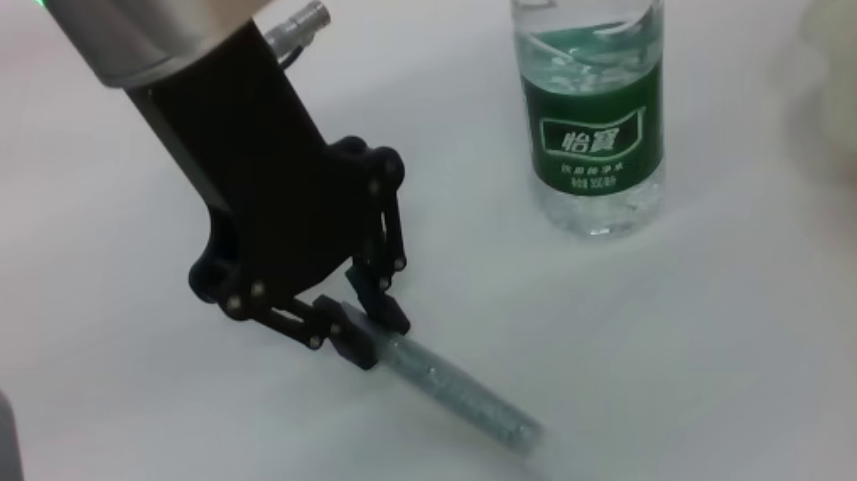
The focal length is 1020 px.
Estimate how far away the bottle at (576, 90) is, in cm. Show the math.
Physical size: about 5.6 cm
Endpoints: (523, 90), (662, 90)
Size in pixels = 662 - 523 = 139 px
Depth = focal length * physical size / size in pixels = 1020 * 5.6 / 139 = 41.1 cm
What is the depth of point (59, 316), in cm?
48.4
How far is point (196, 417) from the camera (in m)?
0.433
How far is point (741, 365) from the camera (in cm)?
40.9
